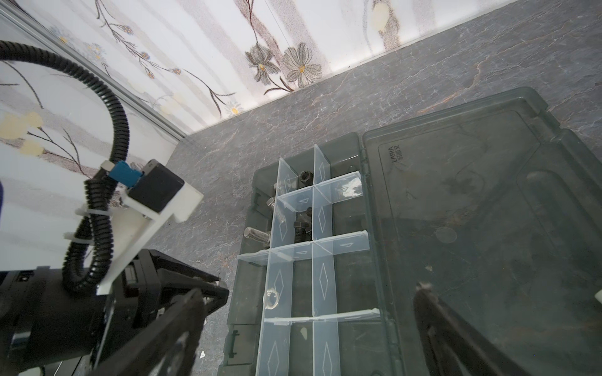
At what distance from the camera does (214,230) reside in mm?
448

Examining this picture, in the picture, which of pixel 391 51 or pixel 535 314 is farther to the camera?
pixel 391 51

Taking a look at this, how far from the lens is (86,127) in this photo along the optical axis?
632 millimetres

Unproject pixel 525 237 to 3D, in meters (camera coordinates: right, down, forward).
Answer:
(0.206, 0.048, 0.199)

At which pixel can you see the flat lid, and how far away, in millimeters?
(489, 202), 225 millimeters

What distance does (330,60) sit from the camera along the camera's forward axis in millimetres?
506

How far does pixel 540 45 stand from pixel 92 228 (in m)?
0.514

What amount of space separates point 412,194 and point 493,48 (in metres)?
0.249

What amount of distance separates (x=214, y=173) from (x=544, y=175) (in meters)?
0.594

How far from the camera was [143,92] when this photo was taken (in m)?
0.720

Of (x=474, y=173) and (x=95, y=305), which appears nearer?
(x=95, y=305)

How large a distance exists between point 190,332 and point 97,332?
0.123 m

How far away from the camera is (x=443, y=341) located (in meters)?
0.076

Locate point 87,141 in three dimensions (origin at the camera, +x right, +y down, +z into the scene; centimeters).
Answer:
(-65.0, -11.3, 63.0)

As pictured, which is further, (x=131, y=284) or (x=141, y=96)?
(x=141, y=96)

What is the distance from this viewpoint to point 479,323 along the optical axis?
0.188 metres

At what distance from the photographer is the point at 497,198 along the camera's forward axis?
223 mm

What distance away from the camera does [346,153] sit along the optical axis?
0.340 metres
